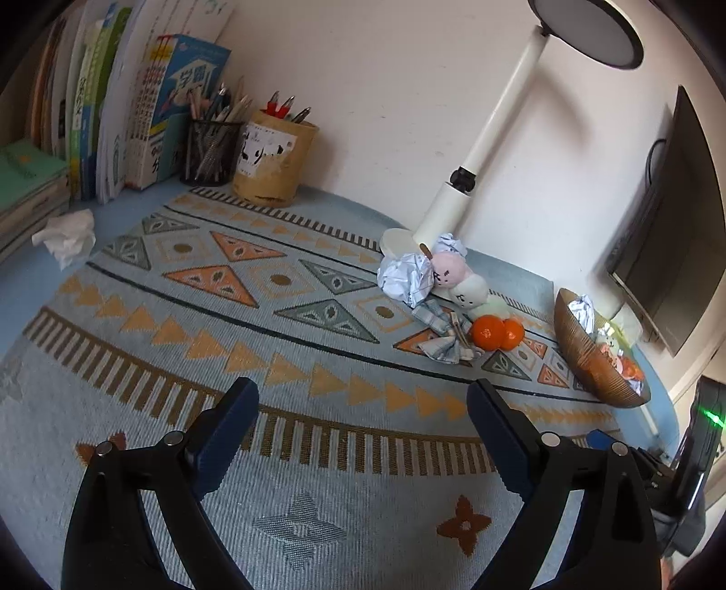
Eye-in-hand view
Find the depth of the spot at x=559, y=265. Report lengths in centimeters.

49.2 centimeters.

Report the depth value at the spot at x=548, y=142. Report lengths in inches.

13.6 inches.

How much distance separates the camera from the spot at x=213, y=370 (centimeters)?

14.7 centimeters.

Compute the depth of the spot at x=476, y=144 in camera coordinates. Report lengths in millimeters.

311 millimeters.

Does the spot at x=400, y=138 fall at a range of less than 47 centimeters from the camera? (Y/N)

Y.

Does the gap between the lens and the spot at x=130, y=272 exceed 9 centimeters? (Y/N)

Y.

